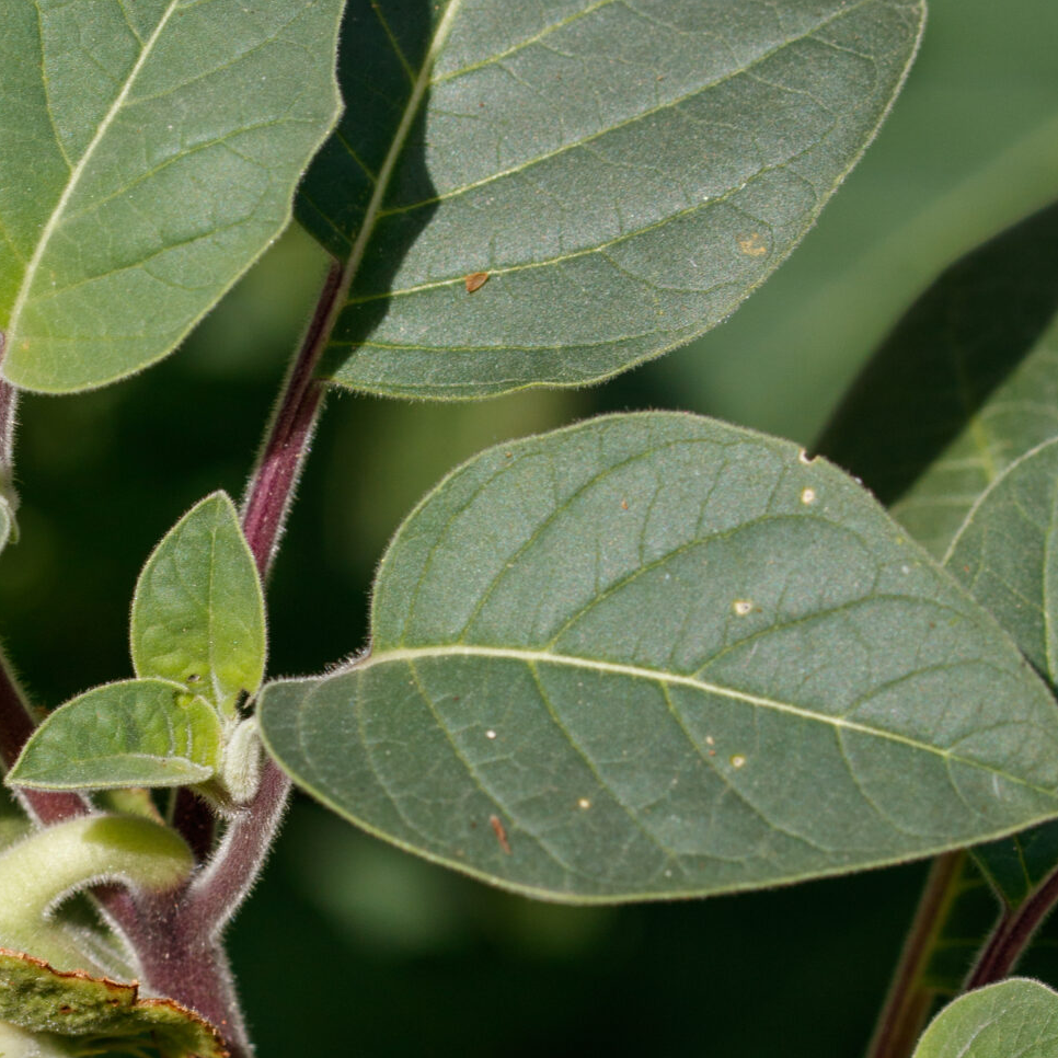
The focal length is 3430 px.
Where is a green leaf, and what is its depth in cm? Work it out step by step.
Location: (669, 676)
Edge pixels: (266, 688), (1045, 693)
Apparent size = √((1045 - 266)² + (693 - 688)²) = 779 px
True size ≈ 5.0 cm
Distance from the camera = focal length · true size / apparent size = 3430 · 5.0 / 779 = 22.0 cm
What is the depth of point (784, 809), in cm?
21.3
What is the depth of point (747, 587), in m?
0.221
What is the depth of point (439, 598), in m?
0.230
